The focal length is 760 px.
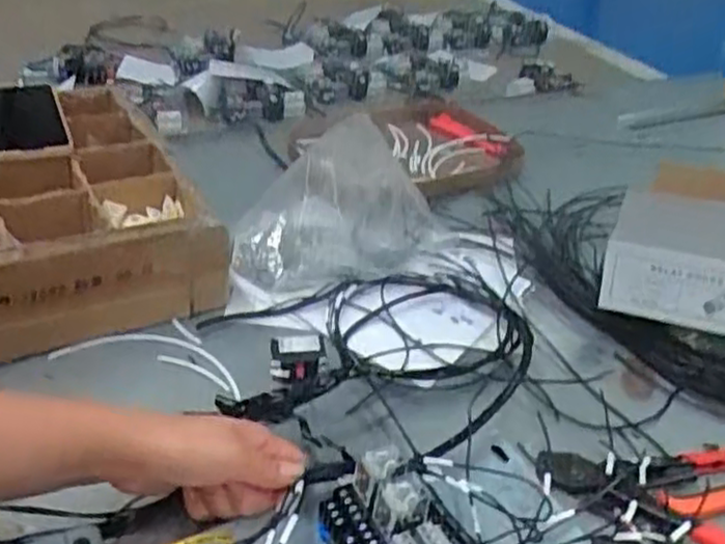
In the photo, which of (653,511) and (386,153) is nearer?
(653,511)

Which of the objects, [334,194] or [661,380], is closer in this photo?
[661,380]

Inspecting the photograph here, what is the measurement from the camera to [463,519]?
53.5cm

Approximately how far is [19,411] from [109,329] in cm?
24.3

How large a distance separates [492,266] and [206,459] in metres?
0.41

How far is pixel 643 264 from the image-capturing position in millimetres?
696

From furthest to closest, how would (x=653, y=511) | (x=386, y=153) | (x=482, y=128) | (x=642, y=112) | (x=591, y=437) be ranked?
(x=642, y=112) > (x=482, y=128) > (x=386, y=153) > (x=591, y=437) > (x=653, y=511)

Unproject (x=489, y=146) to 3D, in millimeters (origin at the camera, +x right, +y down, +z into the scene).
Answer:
(177, -175, 1058)

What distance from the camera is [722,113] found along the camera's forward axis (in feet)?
4.43

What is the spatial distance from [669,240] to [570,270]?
0.14 m

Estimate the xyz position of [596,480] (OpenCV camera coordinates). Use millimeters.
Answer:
(183, 162, 586)

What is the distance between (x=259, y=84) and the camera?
2.38 metres

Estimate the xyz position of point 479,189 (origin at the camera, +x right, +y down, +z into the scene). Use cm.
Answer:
(14.8, -10.4, 95.0)

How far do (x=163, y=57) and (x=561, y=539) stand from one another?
8.399 feet

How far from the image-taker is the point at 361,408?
636mm

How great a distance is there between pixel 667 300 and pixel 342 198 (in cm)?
35.9

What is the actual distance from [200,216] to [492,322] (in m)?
0.29

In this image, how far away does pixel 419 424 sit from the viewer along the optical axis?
63.2 cm

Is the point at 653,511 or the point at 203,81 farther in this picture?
the point at 203,81

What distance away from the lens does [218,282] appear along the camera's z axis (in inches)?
27.78

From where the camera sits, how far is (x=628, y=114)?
50.98 inches

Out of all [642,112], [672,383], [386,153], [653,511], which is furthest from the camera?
[642,112]

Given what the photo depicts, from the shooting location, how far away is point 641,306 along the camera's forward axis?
0.71 m
